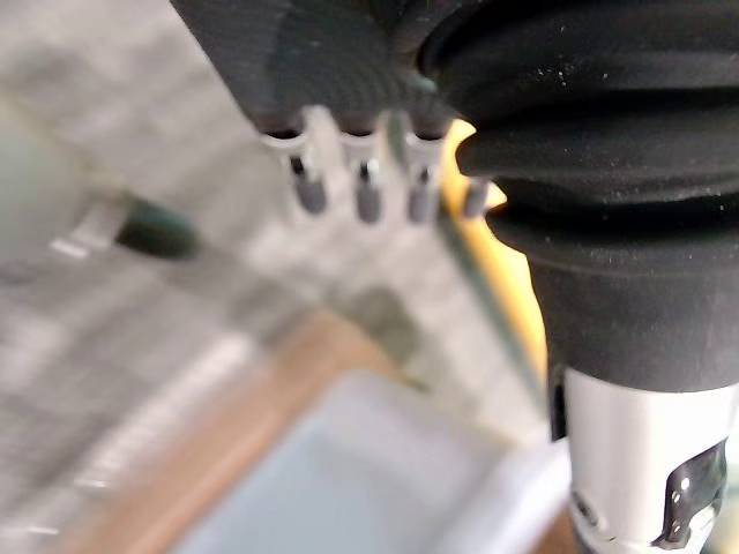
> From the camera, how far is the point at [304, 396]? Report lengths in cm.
42.3 centimetres or so.
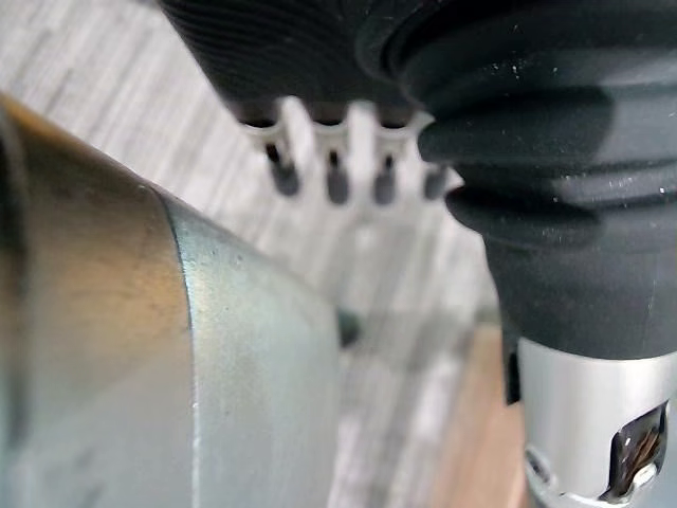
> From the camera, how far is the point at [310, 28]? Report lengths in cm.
6.5 centimetres or so.
